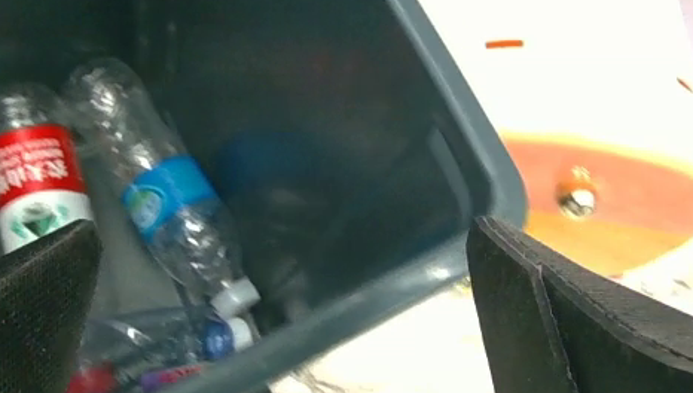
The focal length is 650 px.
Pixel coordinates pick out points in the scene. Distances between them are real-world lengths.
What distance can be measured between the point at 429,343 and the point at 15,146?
13.87 inches

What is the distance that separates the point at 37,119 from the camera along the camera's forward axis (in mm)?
459

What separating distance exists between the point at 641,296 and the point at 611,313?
0.01 m

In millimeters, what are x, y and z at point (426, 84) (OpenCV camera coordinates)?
(27, -38, 219)

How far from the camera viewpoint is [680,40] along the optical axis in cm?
40.7

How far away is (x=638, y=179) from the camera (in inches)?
14.28

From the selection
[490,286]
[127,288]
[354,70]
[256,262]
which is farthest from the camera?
[127,288]

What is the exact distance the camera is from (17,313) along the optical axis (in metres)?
0.11

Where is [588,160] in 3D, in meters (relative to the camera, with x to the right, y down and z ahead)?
(0.129, -0.020, 0.350)

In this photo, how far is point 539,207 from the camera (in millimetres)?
397

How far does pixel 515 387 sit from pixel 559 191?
269 mm

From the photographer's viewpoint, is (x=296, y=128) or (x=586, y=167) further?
(x=586, y=167)

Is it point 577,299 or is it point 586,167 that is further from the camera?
point 586,167

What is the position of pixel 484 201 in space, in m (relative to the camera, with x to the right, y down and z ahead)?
(0.043, 0.001, 0.204)

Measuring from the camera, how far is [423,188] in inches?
9.15

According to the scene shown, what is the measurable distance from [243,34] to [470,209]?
171 millimetres

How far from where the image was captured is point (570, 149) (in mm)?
343

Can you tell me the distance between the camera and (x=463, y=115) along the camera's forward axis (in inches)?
8.28

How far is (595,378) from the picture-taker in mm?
90

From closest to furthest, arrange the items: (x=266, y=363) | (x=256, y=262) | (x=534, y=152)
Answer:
(x=266, y=363)
(x=534, y=152)
(x=256, y=262)

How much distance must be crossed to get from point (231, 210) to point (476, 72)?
0.631ft

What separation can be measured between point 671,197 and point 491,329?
0.29 metres

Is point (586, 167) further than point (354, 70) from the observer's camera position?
Yes
